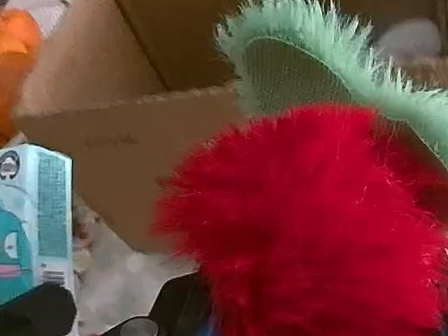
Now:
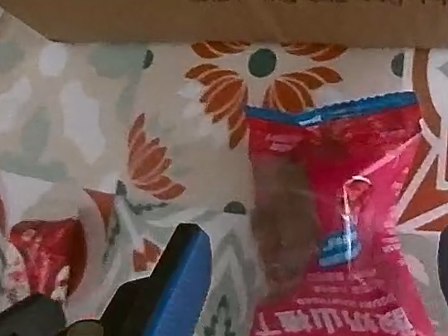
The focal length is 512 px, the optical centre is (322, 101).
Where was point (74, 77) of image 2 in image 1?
[149, 273]
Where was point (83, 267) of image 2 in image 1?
out of view
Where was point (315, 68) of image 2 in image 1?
hidden
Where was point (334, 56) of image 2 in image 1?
hidden
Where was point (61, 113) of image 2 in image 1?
[145, 292]
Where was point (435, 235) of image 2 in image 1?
hidden
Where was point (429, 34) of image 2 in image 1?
hidden
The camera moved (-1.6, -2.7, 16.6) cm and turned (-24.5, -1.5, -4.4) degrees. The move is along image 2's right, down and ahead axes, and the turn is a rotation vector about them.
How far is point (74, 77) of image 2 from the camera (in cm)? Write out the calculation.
Match in image 1: (149, 273)
Lens distortion: too large to triangulate
Depth ~ 18.4 cm
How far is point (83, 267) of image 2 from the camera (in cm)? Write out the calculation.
Match in image 1: out of view, so can't triangulate
Depth ~ 15.8 cm
